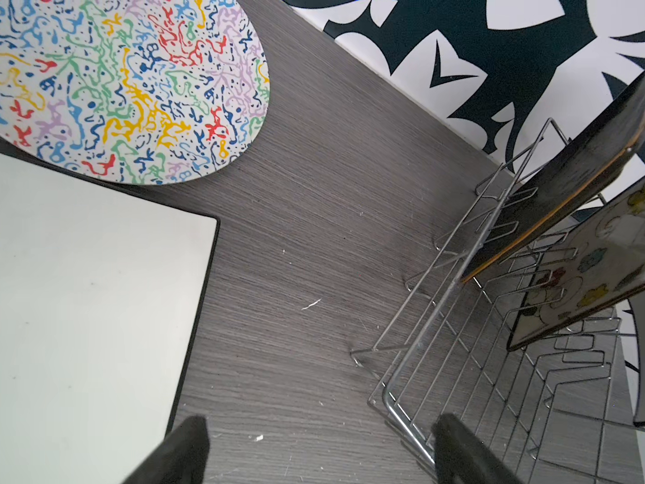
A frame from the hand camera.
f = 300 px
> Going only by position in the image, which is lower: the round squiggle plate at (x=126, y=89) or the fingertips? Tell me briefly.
The fingertips are lower in the image.
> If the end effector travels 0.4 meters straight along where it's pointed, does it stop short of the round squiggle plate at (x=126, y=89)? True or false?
false
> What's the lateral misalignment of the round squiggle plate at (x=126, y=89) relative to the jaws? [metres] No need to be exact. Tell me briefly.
Roughly 0.16 meters to the left.
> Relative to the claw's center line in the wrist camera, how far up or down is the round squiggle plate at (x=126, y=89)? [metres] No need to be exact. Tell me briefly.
Target offset 0.09 meters up.
